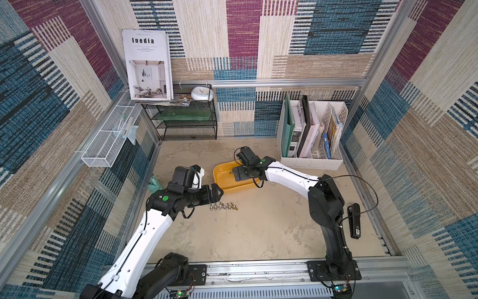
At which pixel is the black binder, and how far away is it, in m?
(304, 98), 0.972 m
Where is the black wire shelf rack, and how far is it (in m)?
(171, 118), 0.951 m
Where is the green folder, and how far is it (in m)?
(288, 128), 0.856 m
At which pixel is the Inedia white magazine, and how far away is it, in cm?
(150, 77), 80.0 cm
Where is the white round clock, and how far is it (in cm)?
(198, 92), 91.8 cm
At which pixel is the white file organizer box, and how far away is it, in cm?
(313, 132), 95.8 cm
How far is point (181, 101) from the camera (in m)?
0.803
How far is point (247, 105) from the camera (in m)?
1.095
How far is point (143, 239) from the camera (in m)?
0.437
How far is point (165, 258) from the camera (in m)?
0.654
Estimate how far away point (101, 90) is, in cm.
78.3
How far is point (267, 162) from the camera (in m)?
0.695
